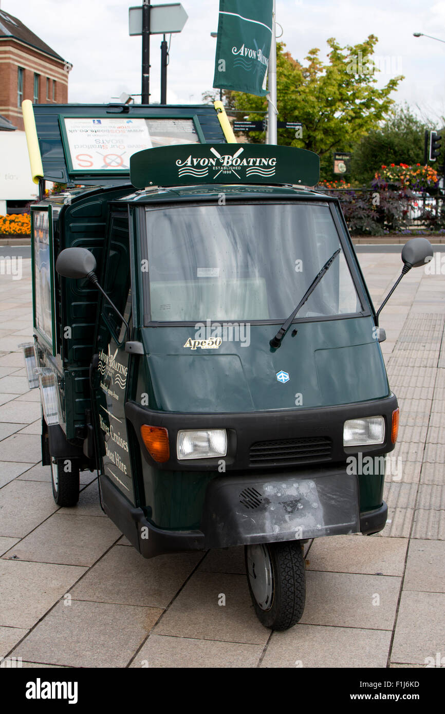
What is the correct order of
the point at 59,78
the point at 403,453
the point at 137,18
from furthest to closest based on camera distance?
the point at 59,78
the point at 137,18
the point at 403,453

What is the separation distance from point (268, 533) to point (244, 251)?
1.48 metres

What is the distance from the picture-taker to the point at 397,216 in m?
26.7

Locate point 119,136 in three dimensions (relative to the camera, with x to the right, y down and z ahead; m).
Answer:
(-0.83, -1.78, 6.26)

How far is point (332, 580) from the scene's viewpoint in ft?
14.8

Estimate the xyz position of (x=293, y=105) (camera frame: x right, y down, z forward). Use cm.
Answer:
(397, -1403, 4312)

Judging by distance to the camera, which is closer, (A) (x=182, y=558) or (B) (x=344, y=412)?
(B) (x=344, y=412)

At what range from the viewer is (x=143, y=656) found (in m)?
3.72

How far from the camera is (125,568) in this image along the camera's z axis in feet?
15.4

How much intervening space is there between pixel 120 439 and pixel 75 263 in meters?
0.99

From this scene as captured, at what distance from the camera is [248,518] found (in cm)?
364

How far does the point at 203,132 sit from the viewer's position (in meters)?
6.68

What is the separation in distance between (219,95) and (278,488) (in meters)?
38.7

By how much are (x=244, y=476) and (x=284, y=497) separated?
0.22 metres

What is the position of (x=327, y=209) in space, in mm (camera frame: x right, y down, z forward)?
(592, -830, 4359)

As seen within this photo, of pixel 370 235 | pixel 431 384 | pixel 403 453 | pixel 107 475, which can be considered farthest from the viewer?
pixel 370 235

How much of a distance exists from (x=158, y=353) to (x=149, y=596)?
1.45 meters

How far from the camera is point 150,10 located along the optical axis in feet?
39.9

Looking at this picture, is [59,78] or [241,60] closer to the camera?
[241,60]

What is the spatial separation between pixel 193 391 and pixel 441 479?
119 inches

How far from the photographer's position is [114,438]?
4402 millimetres

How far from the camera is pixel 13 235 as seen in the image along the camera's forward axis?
30.1 meters
